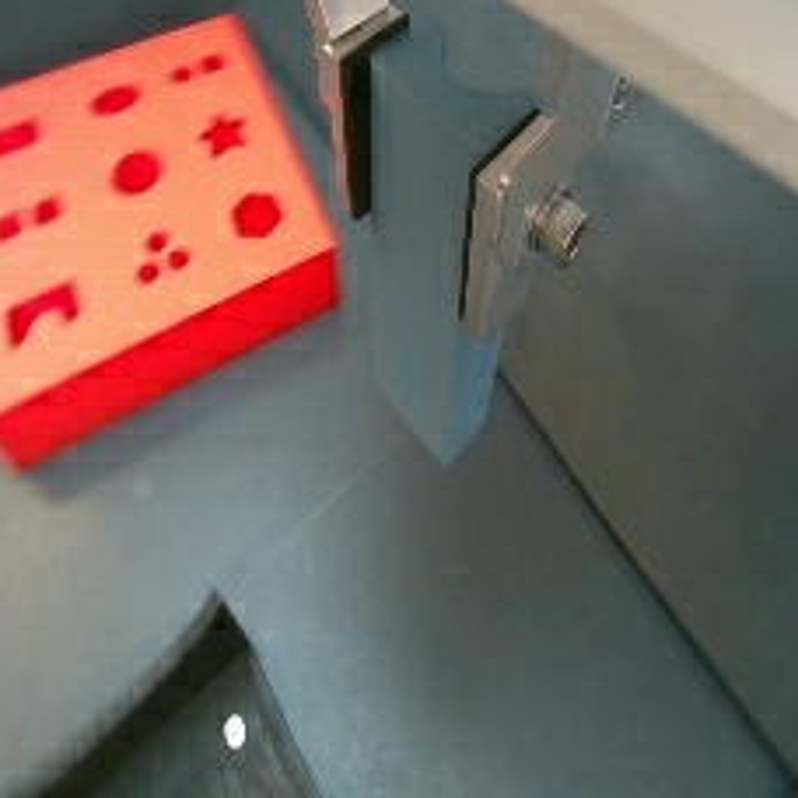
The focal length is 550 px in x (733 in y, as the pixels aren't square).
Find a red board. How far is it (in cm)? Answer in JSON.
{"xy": [145, 218], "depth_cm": 37.5}
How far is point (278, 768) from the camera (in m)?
0.279
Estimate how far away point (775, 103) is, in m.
0.062
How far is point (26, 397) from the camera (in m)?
0.315
